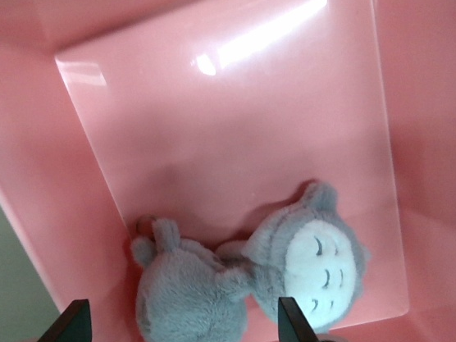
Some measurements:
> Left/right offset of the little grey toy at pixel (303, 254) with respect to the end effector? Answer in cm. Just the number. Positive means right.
+7.5
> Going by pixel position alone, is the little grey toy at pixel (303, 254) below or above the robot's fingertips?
Above
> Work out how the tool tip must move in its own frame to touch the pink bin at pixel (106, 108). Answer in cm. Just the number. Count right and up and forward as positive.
(-6.2, +11.0, +8.7)
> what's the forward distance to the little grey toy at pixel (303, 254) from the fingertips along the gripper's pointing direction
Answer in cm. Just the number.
4.4
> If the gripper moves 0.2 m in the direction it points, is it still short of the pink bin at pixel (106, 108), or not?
No
